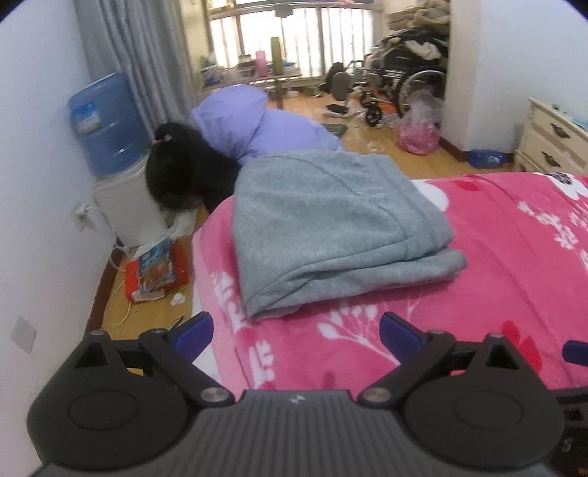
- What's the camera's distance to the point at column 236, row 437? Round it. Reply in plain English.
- It's roughly 5 cm from the lens.
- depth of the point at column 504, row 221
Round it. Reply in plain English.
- Maybe 31 cm.
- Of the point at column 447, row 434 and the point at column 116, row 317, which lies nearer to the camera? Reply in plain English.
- The point at column 447, row 434 is closest.
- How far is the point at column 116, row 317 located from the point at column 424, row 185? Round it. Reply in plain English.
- 106 cm or so.
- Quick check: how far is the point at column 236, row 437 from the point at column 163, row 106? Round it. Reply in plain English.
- About 148 cm apart.
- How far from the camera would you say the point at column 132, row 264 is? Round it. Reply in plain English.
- Estimated at 97 cm.
